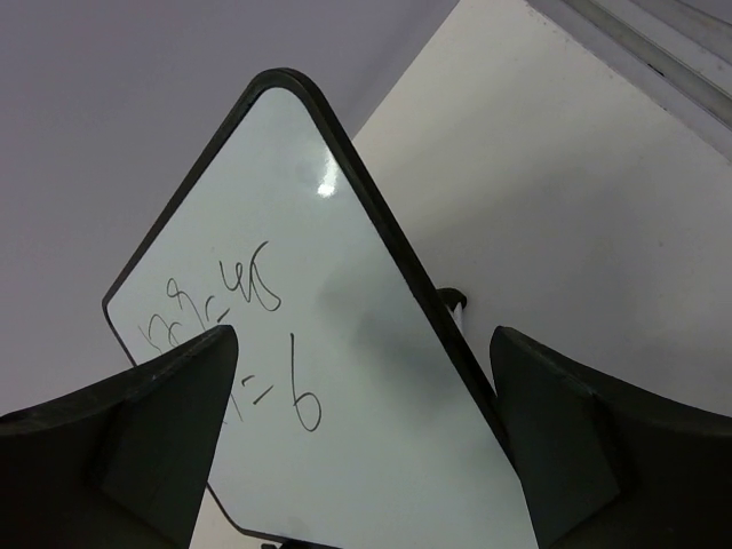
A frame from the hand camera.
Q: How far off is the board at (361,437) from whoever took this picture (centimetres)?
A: 18.9 centimeters
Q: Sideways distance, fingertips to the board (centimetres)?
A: Right by 0.2 centimeters
